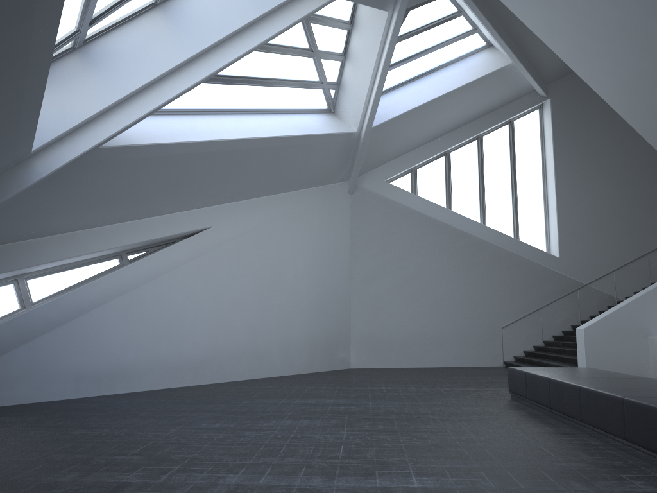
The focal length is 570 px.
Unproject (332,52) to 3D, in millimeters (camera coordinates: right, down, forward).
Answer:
(110, -5120, 15059)

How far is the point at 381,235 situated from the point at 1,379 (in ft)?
39.3

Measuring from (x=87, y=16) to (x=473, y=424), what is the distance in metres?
7.89

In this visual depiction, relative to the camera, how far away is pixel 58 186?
32.5 feet

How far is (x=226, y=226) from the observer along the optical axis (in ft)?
45.6

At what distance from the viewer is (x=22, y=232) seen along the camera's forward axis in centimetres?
1000

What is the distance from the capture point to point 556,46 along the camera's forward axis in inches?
511

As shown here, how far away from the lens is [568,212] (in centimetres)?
2029

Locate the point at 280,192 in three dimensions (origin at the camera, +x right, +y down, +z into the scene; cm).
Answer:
(-133, -149, 1580)

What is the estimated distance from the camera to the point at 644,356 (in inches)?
505

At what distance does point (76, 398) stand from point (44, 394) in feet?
1.88

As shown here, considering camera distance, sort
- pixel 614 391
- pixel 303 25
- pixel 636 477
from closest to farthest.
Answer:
pixel 636 477, pixel 614 391, pixel 303 25

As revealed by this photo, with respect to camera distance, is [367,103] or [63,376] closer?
[63,376]

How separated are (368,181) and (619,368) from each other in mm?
9392

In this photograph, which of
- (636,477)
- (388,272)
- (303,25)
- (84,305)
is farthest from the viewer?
(388,272)

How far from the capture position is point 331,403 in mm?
9686

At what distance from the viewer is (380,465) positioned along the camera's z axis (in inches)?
211

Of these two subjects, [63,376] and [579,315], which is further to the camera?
[579,315]

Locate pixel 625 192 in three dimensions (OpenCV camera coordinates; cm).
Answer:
(1095, -197, 2095)

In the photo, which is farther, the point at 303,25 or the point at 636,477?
the point at 303,25

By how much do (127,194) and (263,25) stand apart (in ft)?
13.9

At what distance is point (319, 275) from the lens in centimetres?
1680

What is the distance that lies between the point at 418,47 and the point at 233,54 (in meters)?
8.43
